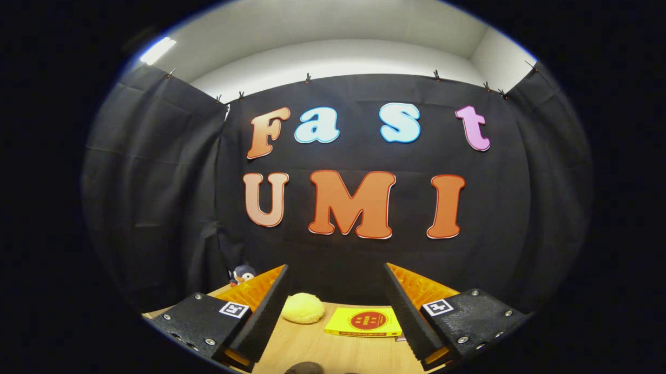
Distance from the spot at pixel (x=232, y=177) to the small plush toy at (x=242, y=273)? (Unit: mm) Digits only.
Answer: 737
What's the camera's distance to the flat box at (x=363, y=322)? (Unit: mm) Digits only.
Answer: 426
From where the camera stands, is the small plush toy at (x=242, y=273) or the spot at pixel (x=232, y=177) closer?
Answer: small plush toy at (x=242, y=273)
